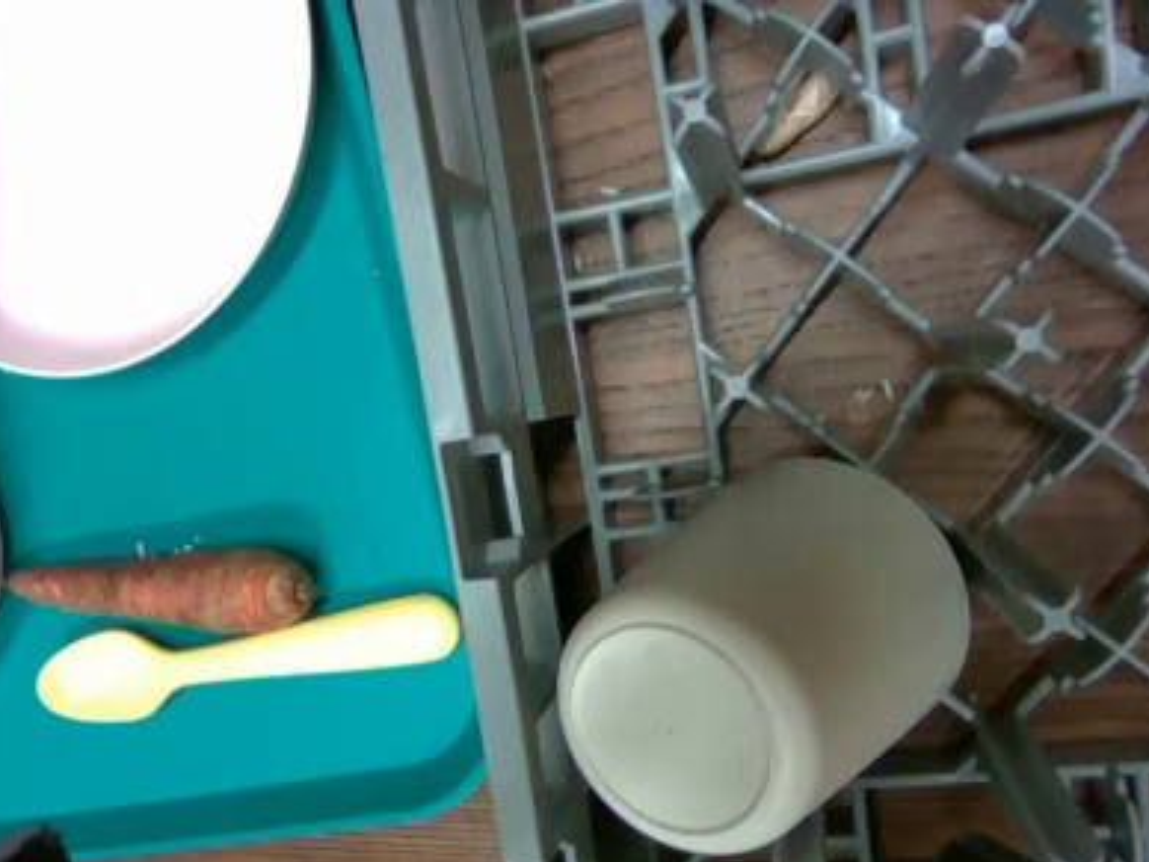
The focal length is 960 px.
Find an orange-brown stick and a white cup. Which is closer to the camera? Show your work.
Orange-brown stick: at (241, 590), depth: about 30.4 cm
White cup: at (759, 662), depth: about 17.0 cm
Comparison: 17.0 < 30.4
Closer to the camera: white cup
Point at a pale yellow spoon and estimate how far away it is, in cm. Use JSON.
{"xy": [114, 676], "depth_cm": 33.7}
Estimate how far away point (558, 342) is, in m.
0.262
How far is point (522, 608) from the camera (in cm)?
21.2
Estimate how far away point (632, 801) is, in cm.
19.3
